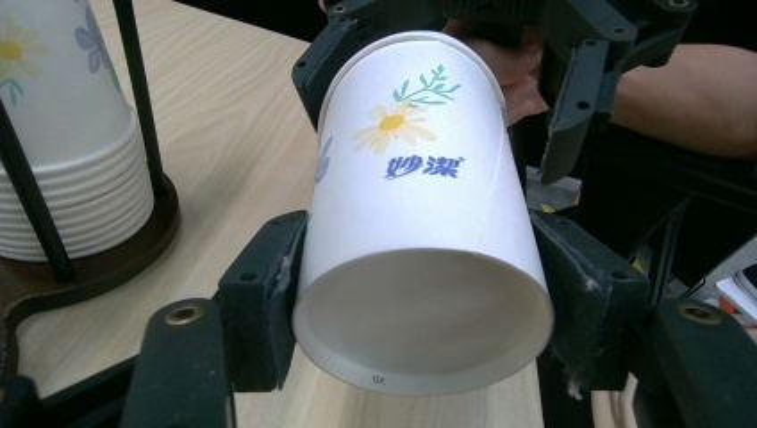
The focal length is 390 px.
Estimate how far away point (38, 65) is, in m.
0.13
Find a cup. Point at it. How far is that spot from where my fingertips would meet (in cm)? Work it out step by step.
Where the fingertips would meet: pixel (411, 239), depth ≈ 11.4 cm
Cup: pixel (424, 316), depth ≈ 7.1 cm
Forward = object depth − fingertip depth = 7.1 − 11.4 = -4.3 cm
Right of the fingertips ≈ -0.1 cm
Down from the fingertips ≈ 1.1 cm
Total distance = √(forward² + right² + down²) = √((-4.3)² + (-0.1)² + 1.1²) = 4.4 cm
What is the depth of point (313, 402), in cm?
16.8
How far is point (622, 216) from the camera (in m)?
0.40
